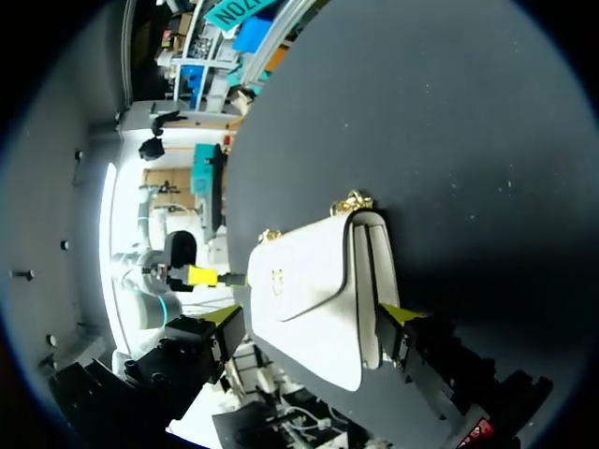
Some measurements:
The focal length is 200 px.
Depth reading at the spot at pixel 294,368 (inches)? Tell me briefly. Roughly 11.9 in from the viewpoint.
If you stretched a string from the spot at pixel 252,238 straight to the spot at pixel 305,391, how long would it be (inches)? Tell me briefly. Best guess: 47.0 in.
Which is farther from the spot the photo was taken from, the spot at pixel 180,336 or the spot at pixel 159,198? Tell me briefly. The spot at pixel 159,198 is the more distant one.
